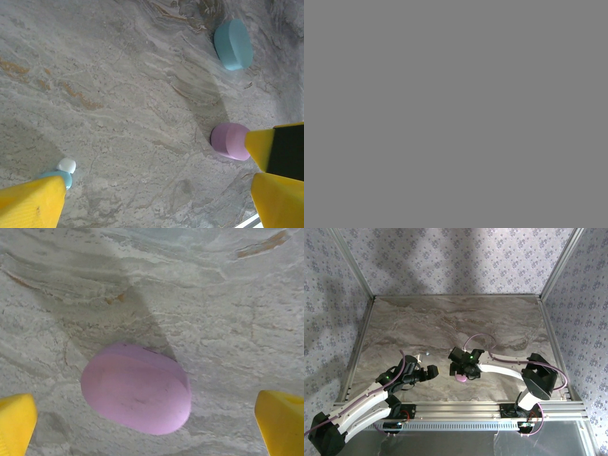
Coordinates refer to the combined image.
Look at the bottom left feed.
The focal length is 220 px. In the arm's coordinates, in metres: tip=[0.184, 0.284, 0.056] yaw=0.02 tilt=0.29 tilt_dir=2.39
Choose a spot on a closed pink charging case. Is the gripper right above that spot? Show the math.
Closed pink charging case: at (136, 388)
Where the gripper would land: (153, 382)
Offset right in the image ≈ -0.008 m
Offset up in the image ≈ -0.004 m
Image right, in the arm's axes = (cos(yaw), sin(yaw)) = (cos(0.02), sin(0.02)) = (1.000, 0.020)
Image up, in the arm's axes = (-sin(yaw), cos(yaw)) = (-0.020, 1.000)
Move = offset right × image right + offset up × image up = -0.008 × (1.000, 0.020) + (-0.004) × (-0.020, 1.000) = (-0.008, -0.004) m
New position = tip + move = (0.184, 0.284) + (-0.008, -0.004) = (0.176, 0.280) m
Distance to move = √((-0.008)² + (-0.004)²) = 0.009 m
Lined up (within 0.02 m)? 0.009 < 0.02, so yes
